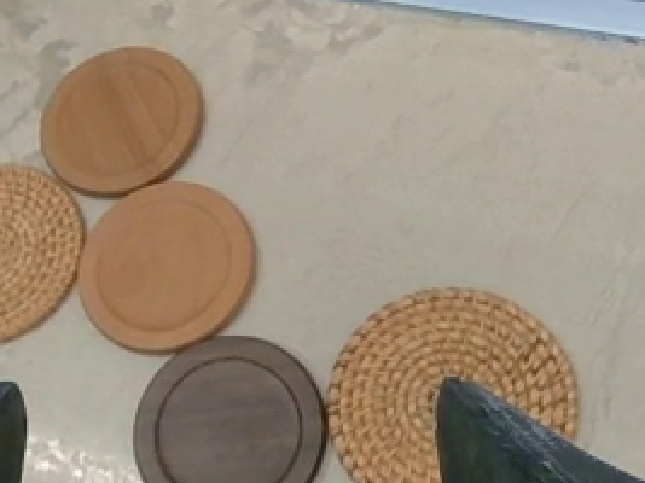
Given that the woven coaster at 438,334 won't move, must the tan wooden coaster at 126,114 go left or right to reach it? Answer: Right
For the woven coaster at 438,334 to reach the tan wooden coaster at 126,114, which vertical direction in the image does it need to move? Answer: Up
is the tan wooden coaster at 126,114 less than 40 millimeters across
Return a boolean. Answer: False
